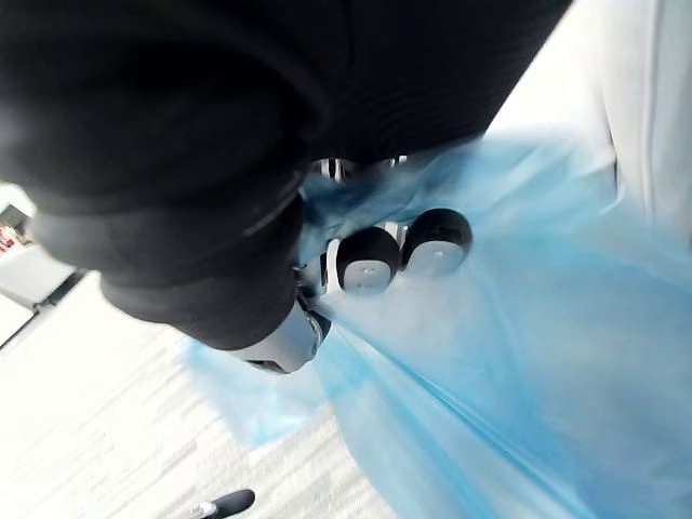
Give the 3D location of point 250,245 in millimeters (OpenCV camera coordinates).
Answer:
(-17, -5, 63)

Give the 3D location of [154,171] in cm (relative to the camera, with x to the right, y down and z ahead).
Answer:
(-2.7, -1.5, 4.8)

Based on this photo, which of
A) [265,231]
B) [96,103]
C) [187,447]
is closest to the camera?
[96,103]

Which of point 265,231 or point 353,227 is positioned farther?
point 353,227

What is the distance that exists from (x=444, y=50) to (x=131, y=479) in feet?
4.000

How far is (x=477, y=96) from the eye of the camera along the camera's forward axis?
2.67 inches

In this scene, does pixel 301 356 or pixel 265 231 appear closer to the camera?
pixel 265 231

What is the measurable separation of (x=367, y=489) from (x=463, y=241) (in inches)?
24.40

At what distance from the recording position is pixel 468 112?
2.83 inches

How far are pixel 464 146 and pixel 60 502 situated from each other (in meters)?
1.542

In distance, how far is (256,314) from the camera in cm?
7.7

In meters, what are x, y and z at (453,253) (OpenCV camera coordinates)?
(0.036, -0.006, 0.100)

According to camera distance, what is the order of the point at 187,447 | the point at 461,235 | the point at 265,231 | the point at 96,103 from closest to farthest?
1. the point at 96,103
2. the point at 265,231
3. the point at 461,235
4. the point at 187,447

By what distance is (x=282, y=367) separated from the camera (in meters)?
0.096

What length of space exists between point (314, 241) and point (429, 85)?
0.051 meters

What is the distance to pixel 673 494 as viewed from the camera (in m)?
0.161

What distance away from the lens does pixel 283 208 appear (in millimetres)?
66

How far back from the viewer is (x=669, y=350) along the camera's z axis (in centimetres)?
19.0

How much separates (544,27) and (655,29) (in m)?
0.317

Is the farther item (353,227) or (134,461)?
(134,461)

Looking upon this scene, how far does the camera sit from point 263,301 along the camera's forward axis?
7.6 centimetres

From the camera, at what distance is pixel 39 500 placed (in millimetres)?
1105
